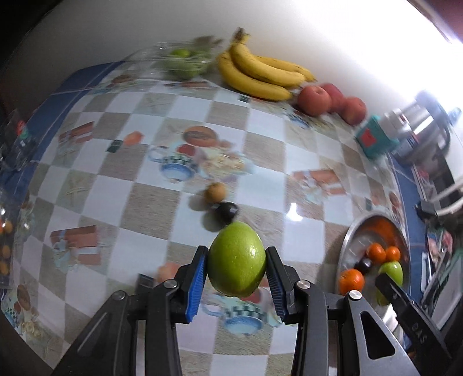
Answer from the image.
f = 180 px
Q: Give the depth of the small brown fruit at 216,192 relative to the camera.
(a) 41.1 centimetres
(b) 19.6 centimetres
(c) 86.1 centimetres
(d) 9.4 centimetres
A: b
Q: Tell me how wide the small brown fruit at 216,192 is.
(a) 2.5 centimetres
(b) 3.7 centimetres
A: a
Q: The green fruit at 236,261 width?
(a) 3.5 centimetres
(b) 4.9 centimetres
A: a
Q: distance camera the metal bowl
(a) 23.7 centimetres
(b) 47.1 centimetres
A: a
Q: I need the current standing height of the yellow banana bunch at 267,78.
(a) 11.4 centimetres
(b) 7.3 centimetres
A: b
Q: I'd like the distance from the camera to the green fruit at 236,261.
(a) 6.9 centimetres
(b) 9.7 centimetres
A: b
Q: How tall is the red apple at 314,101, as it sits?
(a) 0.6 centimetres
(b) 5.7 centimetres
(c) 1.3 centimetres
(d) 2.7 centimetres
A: b
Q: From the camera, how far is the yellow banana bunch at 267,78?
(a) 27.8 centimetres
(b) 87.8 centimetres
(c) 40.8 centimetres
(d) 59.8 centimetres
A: a
